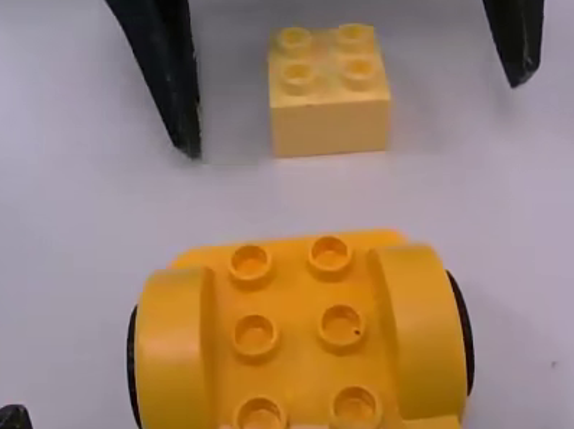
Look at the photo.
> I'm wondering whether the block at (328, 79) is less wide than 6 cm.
yep
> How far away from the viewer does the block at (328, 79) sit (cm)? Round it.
Depth: 15 cm.
